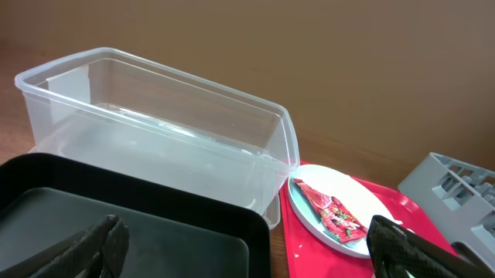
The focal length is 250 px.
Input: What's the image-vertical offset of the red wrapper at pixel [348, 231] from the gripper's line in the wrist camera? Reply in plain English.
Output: According to the wrist camera, the red wrapper sits relative to the claw's center line at 7.2in down.
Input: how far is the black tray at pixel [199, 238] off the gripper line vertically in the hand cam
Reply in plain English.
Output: Viewed through the wrist-mounted camera, the black tray is displaced vertically from the gripper's boresight by 6.0in down.
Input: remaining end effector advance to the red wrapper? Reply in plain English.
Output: To be level with the red wrapper, the gripper must still advance 6.8in.
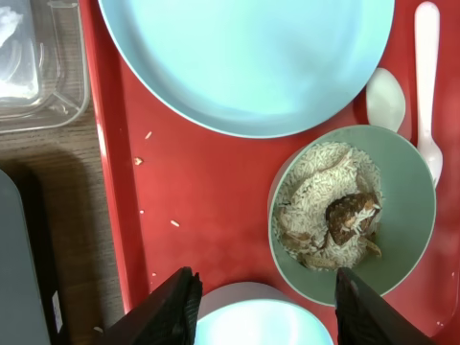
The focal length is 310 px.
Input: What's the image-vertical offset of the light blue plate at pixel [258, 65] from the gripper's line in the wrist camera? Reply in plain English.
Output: According to the wrist camera, the light blue plate at pixel [258, 65] sits relative to the claw's center line at 1.8in up.
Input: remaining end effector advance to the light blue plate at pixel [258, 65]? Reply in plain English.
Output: To be level with the light blue plate at pixel [258, 65], the gripper must still advance 6.0in.
